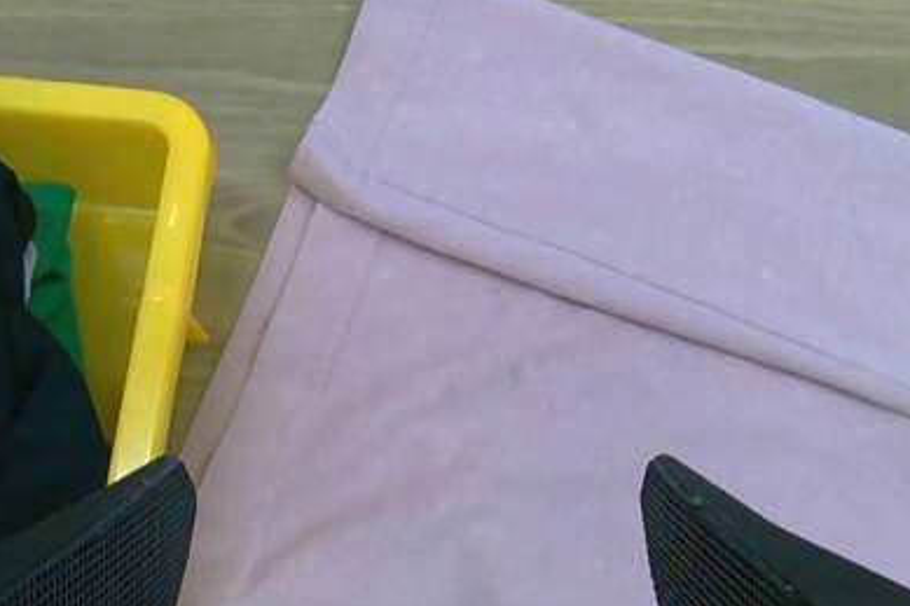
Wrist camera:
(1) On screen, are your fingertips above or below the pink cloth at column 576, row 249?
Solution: below
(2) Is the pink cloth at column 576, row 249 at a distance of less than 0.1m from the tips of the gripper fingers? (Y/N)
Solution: N
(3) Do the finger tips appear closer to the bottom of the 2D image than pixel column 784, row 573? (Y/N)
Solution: N
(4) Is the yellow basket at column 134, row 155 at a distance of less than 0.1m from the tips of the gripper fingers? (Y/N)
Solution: N
